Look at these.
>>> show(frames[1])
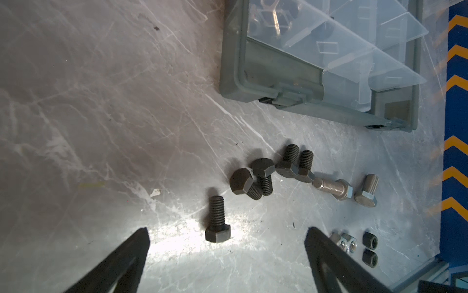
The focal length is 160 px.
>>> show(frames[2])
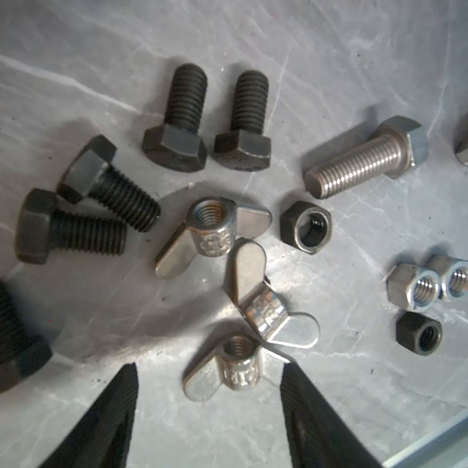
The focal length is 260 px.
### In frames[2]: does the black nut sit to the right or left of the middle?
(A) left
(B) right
(B) right

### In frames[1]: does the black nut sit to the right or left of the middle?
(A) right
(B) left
(A) right

